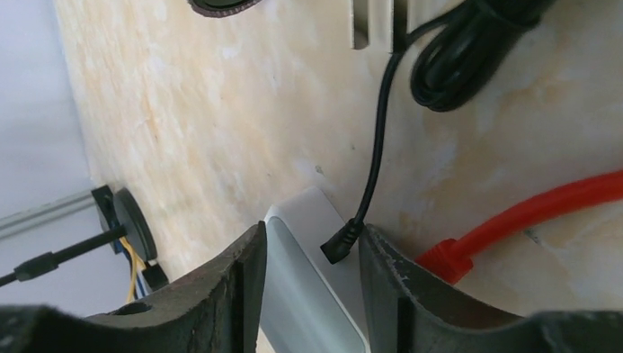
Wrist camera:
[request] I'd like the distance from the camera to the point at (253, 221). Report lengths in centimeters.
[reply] Around 23.6 cm.
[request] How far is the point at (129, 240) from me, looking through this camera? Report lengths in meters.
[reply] 0.563 m, roughly.
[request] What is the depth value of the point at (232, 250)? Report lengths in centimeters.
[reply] 11.3 cm from the camera.
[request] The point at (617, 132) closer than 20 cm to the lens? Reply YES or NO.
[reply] YES
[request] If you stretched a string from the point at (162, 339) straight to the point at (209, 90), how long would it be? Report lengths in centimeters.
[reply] Roughly 18.6 cm in a straight line.
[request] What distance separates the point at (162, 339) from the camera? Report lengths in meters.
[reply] Approximately 0.047 m.
